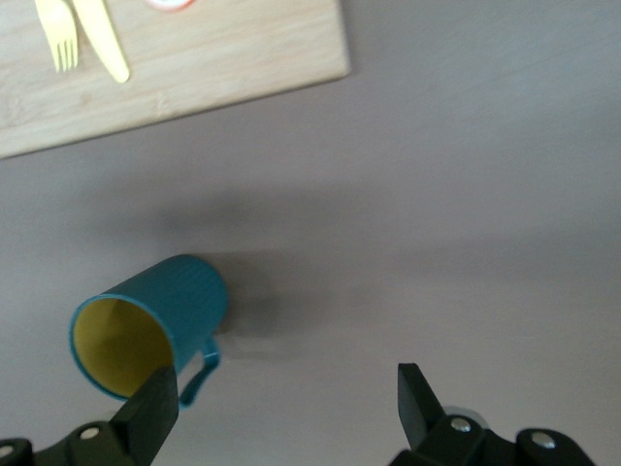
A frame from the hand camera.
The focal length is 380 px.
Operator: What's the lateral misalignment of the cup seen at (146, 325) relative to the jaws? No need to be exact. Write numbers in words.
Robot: Left by thirteen centimetres.
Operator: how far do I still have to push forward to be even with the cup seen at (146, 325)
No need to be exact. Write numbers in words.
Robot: Fifteen centimetres.
